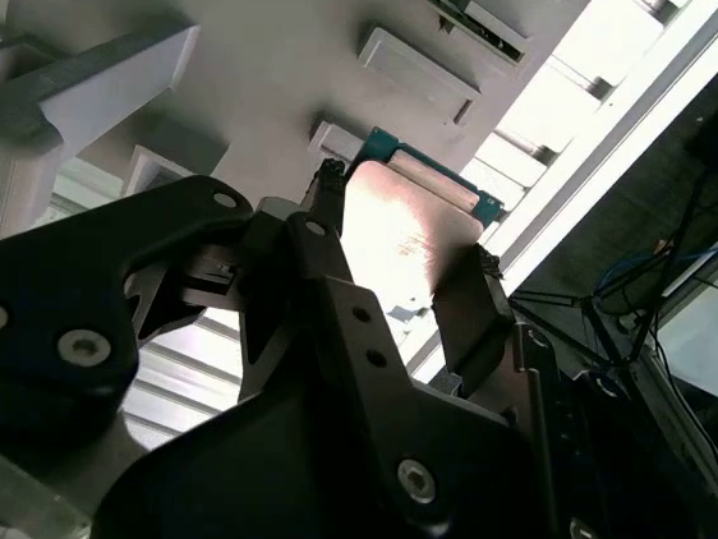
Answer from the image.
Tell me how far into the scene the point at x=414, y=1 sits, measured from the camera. 0.216 meters.
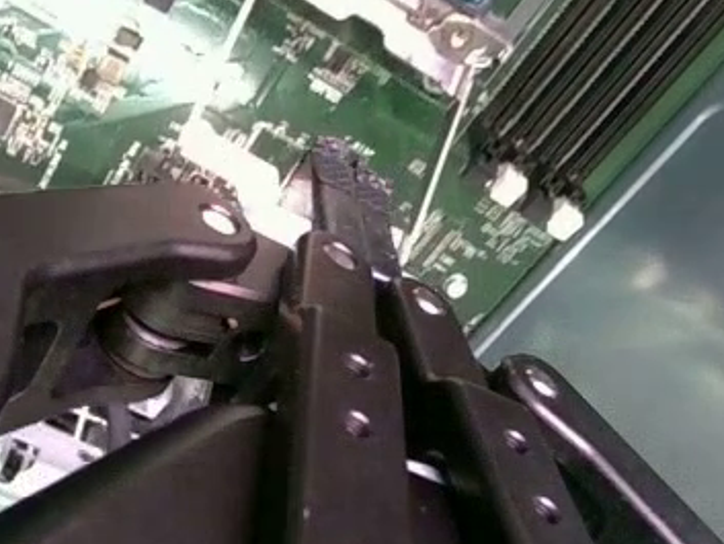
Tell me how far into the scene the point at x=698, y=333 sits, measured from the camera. 0.198 meters.
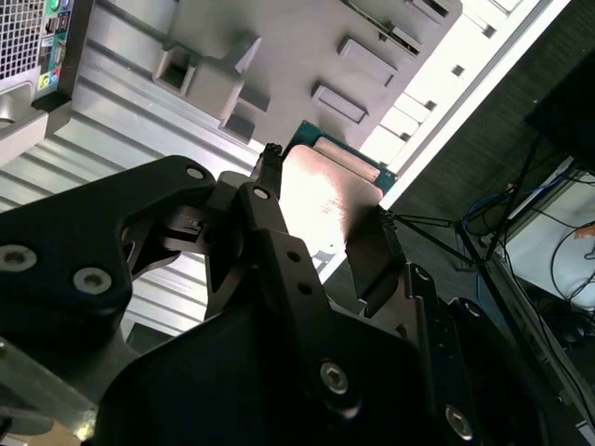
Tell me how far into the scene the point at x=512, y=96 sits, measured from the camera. 1.164 meters.
